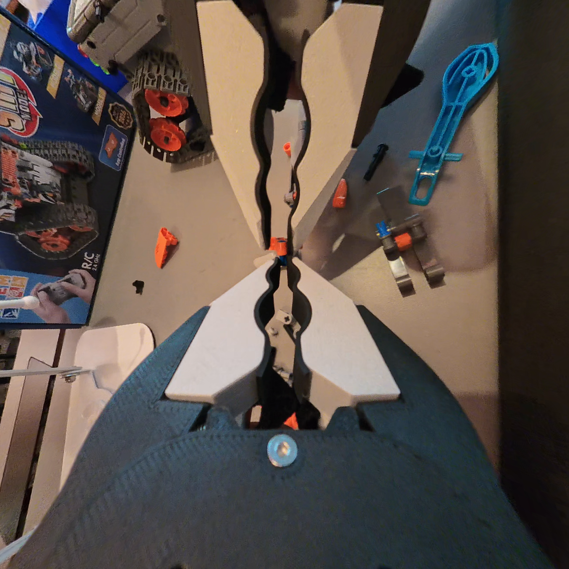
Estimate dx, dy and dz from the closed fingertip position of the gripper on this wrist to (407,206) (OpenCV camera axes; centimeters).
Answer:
(8.0, -3.6, 0.5)

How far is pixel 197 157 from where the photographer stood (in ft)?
0.890

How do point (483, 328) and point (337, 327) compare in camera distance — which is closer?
point (337, 327)

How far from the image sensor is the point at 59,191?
287 mm

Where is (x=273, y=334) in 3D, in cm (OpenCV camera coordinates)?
(-0.8, 3.9, 18.5)

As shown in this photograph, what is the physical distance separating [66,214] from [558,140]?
439 millimetres

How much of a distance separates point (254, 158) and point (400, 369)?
104mm

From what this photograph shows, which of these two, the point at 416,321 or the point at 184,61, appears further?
the point at 416,321

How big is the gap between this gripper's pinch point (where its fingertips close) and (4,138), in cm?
33.4

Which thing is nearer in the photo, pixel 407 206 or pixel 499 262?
pixel 499 262

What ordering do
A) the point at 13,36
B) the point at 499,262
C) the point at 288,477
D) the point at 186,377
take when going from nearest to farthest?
the point at 288,477
the point at 186,377
the point at 499,262
the point at 13,36

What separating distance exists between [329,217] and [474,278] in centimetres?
9.9

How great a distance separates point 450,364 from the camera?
0.132 m

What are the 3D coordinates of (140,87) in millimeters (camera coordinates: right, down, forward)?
(-118, -161, 195)

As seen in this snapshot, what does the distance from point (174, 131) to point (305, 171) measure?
22.3cm

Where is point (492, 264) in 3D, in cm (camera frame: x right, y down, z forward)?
(11.4, -1.1, 13.1)

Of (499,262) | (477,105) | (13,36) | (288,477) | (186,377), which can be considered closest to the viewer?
(288,477)

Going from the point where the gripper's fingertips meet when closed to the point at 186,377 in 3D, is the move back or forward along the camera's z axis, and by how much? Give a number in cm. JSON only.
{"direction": "back", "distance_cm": 8.4}

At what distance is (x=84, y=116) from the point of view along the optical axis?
299 mm

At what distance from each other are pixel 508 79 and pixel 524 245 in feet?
0.305

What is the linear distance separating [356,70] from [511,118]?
0.330 feet

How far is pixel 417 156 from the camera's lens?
14.6 centimetres

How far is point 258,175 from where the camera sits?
0.114m

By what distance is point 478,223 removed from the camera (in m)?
0.137

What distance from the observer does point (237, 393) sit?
0.067m

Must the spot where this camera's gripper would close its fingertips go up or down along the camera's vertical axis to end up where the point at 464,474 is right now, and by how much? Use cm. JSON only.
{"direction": "down", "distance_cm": 5.5}

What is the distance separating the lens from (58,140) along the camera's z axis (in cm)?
28.1
